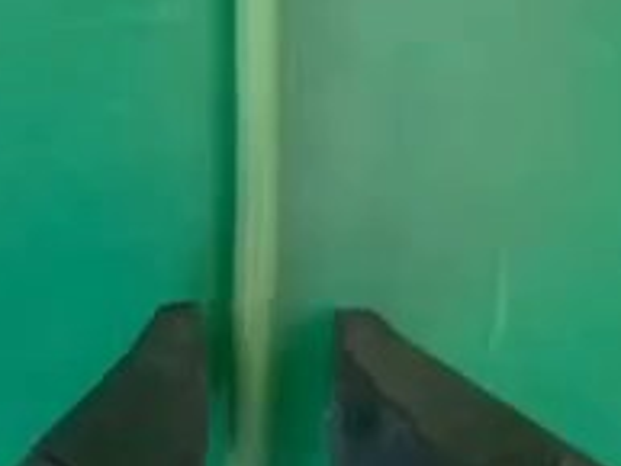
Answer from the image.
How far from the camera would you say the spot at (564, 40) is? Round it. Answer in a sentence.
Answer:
From the lens, the spot at (564, 40) is about 4 inches away.
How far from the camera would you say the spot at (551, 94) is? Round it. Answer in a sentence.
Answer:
From the lens, the spot at (551, 94) is about 4 inches away.
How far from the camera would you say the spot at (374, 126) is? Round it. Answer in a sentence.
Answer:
From the lens, the spot at (374, 126) is about 4 inches away.
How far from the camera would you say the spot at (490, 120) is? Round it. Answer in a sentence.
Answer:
From the lens, the spot at (490, 120) is about 4 inches away.
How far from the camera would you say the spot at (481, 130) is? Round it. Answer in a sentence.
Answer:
From the lens, the spot at (481, 130) is about 4 inches away.
